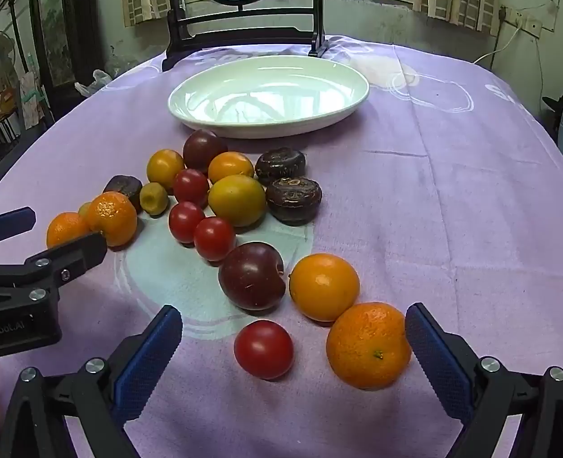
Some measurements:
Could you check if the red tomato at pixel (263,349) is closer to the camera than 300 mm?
Yep.
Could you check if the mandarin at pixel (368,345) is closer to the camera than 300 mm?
Yep.
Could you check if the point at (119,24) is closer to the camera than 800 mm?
Nope.
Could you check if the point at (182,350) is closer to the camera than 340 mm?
Yep.
